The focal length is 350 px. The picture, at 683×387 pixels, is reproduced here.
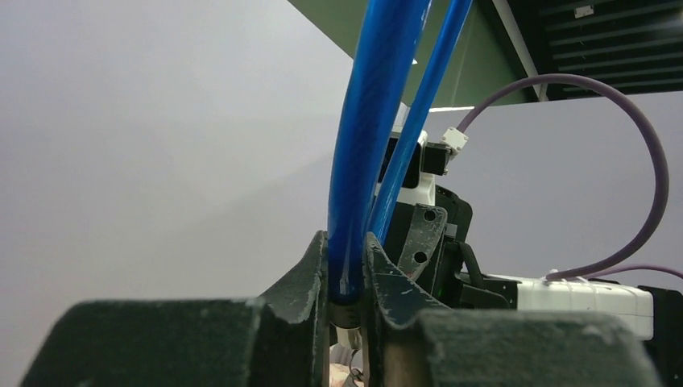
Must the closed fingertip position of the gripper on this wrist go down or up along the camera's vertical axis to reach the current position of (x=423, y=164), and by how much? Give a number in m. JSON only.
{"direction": "up", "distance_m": 0.042}

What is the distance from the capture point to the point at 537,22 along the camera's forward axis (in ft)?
6.96

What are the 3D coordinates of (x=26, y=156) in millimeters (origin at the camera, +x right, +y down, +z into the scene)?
(-504, -58, 540)

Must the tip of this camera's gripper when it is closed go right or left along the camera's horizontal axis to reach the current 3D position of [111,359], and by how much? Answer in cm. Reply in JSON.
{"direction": "left", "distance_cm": 2.1}

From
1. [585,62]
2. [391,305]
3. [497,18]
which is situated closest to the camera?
[391,305]

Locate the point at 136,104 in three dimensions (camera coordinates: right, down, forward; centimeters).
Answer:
(-39.2, -16.6, 64.2)

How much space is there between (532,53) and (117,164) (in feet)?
8.32

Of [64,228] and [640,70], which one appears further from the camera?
[640,70]

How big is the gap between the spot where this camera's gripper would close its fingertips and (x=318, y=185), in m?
0.84

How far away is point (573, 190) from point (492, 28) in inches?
59.57

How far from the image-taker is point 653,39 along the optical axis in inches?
77.94

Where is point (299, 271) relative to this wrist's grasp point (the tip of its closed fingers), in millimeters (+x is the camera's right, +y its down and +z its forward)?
(-14, 3, -48)

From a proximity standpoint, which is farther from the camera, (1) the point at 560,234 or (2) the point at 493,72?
(2) the point at 493,72

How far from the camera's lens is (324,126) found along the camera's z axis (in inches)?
38.20

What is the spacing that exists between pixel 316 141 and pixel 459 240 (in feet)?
2.21

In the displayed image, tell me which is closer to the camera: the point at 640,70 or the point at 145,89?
the point at 145,89

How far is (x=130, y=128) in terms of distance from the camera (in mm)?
639

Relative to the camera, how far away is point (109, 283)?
2.101ft

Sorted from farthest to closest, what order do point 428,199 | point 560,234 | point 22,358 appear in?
1. point 560,234
2. point 22,358
3. point 428,199

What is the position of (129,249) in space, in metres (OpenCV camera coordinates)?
(-0.416, 0.107, 0.659)

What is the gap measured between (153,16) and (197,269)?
0.51 m

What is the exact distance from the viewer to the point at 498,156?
3.317 feet

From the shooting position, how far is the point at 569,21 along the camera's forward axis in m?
2.06

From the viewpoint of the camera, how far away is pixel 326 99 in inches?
38.03

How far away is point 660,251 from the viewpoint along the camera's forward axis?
2.383 ft

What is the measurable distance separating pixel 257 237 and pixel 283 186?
0.14 metres

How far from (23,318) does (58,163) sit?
0.844ft
